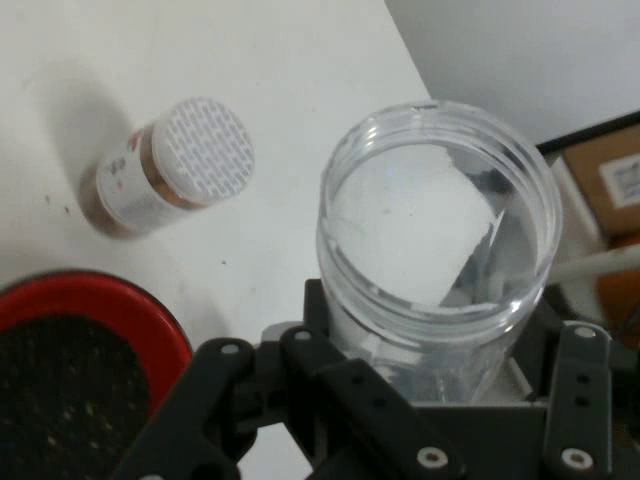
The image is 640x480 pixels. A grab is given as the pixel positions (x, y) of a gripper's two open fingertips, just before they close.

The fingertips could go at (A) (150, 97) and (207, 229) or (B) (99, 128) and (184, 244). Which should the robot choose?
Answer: A

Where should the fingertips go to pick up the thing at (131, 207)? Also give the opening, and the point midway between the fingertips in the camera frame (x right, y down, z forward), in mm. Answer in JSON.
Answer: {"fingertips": [[148, 102], [218, 221]], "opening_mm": 86, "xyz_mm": [-87, -48, 386]}

